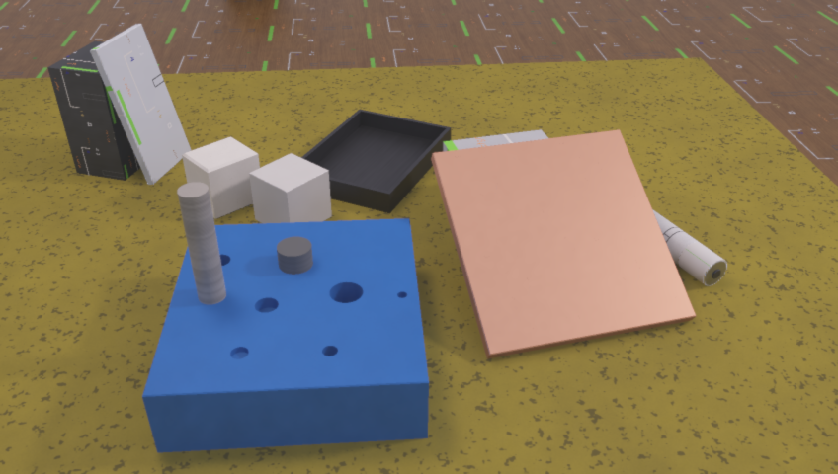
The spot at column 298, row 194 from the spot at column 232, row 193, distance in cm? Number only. 5.6
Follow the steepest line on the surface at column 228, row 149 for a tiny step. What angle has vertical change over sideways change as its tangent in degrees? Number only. 0
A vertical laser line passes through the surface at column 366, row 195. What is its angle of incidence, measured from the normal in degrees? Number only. 90
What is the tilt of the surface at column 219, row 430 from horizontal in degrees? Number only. 90
